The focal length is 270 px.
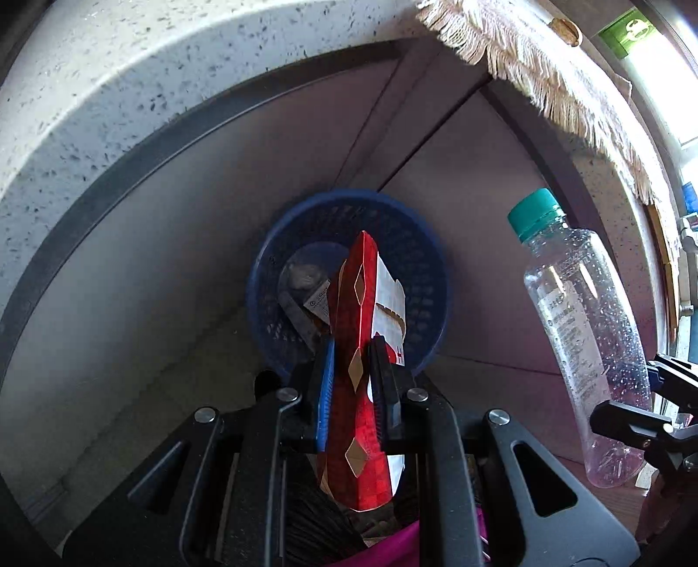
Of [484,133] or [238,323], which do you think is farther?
[238,323]

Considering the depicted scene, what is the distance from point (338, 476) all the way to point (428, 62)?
11.73 inches

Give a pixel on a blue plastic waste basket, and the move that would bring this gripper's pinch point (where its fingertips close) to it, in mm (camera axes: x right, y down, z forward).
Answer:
[419, 244], offset (92, -77, 221)

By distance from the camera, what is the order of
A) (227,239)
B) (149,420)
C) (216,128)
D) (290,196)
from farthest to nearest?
(149,420) → (290,196) → (227,239) → (216,128)

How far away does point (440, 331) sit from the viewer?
0.336 meters

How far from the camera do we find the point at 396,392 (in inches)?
3.17

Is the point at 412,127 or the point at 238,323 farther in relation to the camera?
the point at 238,323

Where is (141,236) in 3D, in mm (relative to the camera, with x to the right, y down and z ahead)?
(-126, -24, 125)

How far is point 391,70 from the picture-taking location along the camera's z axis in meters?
0.160

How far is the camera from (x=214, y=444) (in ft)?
0.178

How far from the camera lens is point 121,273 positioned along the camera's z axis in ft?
0.430

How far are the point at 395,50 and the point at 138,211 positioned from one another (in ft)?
0.626

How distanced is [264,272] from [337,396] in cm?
22.6

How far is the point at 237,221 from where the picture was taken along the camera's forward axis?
0.762 ft

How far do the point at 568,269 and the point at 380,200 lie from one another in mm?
232

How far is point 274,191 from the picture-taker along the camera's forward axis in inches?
9.38

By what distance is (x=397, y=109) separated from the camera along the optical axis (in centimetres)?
24.7

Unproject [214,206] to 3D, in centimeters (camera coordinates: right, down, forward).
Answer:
(-9.9, -5.2, 17.5)

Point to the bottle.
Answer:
(580, 332)
